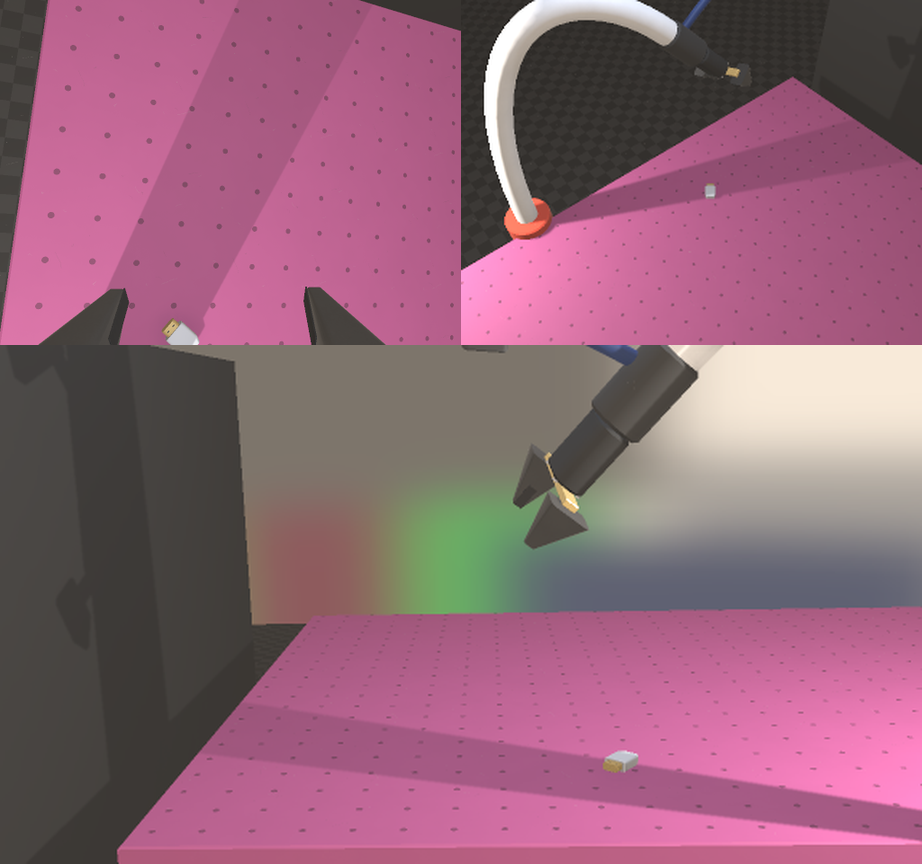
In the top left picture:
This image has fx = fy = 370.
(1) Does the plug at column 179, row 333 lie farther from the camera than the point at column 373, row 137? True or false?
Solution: False.
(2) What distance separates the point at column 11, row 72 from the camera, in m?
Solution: 1.119 m.
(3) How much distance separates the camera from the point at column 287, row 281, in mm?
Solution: 404 mm.
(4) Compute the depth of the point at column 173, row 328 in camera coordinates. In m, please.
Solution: 0.352 m.
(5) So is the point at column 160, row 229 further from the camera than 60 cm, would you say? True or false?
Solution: False.
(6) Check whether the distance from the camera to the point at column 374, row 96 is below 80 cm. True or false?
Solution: True.
